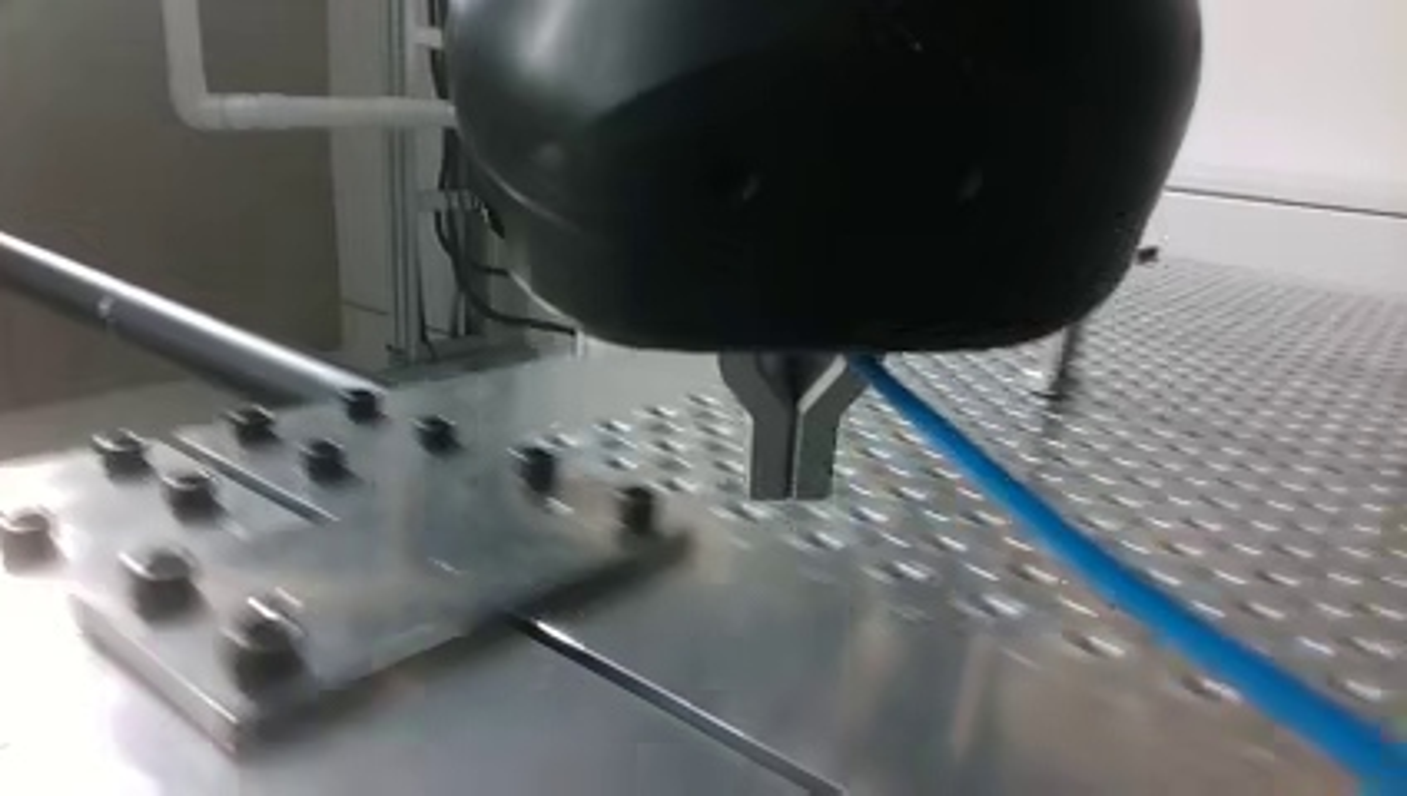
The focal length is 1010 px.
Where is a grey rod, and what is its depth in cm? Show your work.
Location: (227, 356)
Edges: (170, 361), (191, 308)
Span in pixels = √((191 − 170)² + (361 − 308)²) = 57 px
Physical span ≈ 2.5 cm
Distance = focal length × physical span / span in pixels = 1010 × 2.5 / 57 = 44.3 cm
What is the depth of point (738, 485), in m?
0.244
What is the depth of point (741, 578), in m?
0.198
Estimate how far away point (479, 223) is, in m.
2.085
